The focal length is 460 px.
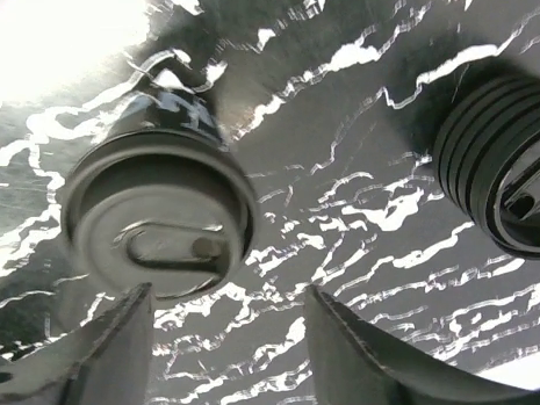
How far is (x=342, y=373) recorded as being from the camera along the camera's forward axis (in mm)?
98

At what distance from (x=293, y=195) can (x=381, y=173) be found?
63 millimetres

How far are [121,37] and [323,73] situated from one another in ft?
0.384

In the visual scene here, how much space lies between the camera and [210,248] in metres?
0.197

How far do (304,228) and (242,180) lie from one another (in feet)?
0.509

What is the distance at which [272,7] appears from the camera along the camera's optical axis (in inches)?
9.94

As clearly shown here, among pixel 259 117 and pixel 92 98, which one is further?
pixel 259 117

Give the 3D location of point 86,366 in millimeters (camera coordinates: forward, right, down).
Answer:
(77, -33, 29)

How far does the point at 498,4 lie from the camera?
27.2 centimetres

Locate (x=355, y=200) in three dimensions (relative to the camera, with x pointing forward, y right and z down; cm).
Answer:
(33.4, 6.1, -0.1)

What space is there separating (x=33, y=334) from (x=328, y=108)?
0.298m

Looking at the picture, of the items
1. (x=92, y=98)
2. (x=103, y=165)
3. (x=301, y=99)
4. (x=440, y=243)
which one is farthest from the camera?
(x=440, y=243)

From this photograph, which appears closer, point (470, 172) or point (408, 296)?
point (470, 172)

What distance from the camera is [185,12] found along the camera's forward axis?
0.246m

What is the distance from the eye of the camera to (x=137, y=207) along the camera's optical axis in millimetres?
176

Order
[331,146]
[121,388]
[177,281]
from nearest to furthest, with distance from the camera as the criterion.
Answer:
[121,388] < [177,281] < [331,146]

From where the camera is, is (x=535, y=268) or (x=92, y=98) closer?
(x=92, y=98)

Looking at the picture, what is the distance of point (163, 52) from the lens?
25.6cm

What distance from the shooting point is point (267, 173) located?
0.310 m

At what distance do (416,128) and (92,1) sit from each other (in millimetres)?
209

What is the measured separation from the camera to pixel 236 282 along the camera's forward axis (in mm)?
361

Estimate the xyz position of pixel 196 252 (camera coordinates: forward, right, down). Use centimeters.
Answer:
(19.9, -3.3, 2.2)

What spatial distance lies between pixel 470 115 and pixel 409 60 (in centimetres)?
4.8
